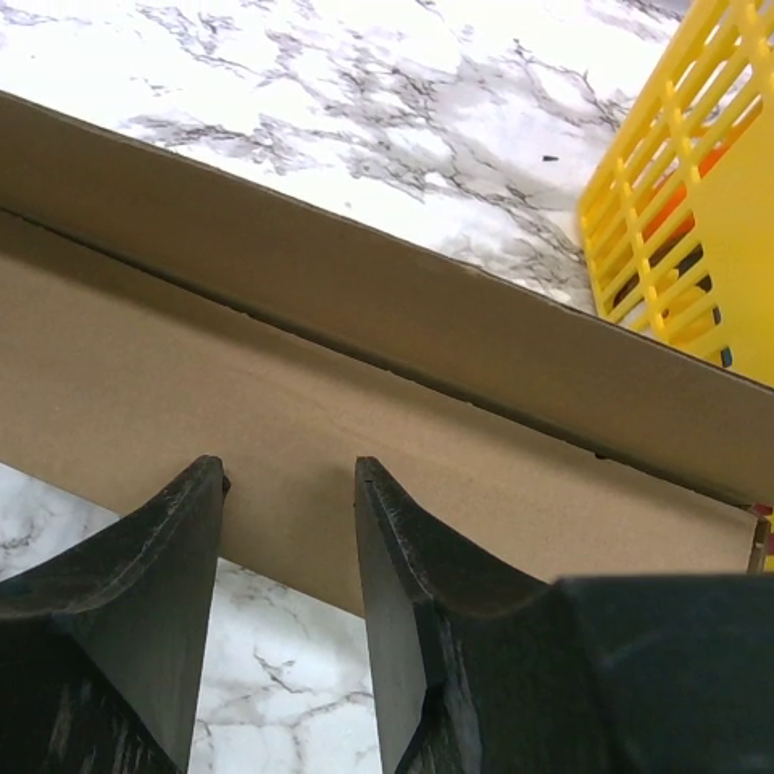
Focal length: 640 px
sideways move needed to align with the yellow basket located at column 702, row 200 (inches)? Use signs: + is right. 6.7
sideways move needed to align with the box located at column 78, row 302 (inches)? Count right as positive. -2.1
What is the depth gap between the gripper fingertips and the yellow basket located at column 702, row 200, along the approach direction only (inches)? 5.8
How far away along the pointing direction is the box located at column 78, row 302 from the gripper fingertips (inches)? 1.6
